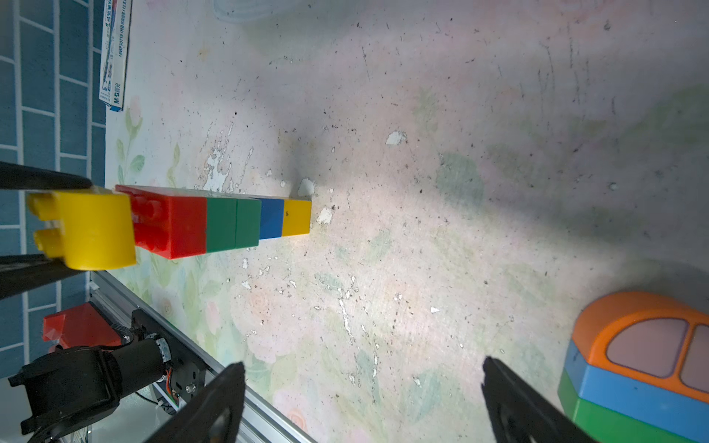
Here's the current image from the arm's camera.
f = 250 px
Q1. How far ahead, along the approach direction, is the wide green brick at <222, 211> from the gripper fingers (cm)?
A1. 8.1 centimetres

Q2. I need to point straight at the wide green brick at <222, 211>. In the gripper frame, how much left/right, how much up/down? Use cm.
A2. Left 8.6 centimetres, up 2.7 centimetres

